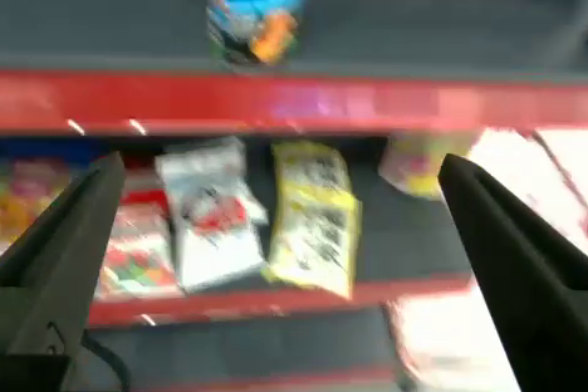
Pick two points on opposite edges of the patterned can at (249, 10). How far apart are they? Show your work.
Actual size ≈ 6.4 cm
Opposite edges: (206, 10), (298, 10)
Size in pixels = 298 - 206 = 92 px
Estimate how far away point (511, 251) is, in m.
0.089
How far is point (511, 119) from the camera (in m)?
0.352
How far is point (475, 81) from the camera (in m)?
0.329
